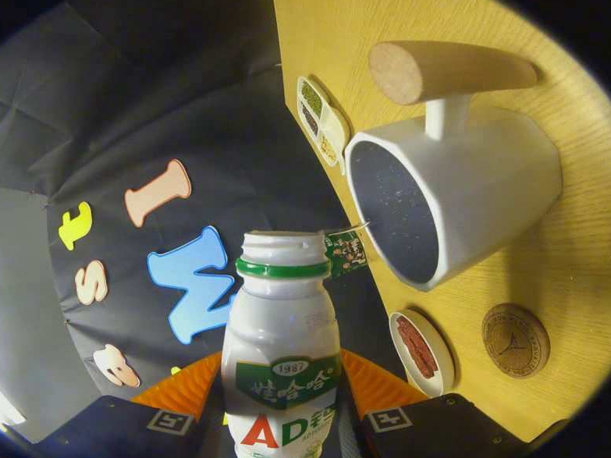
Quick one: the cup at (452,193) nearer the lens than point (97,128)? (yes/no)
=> yes
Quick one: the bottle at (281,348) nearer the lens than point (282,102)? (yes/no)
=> yes
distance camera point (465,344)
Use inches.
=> 10.6 inches
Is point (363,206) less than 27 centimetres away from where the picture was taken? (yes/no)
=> yes
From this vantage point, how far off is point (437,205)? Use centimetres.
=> 7.9 centimetres
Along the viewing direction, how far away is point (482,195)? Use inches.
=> 3.2 inches
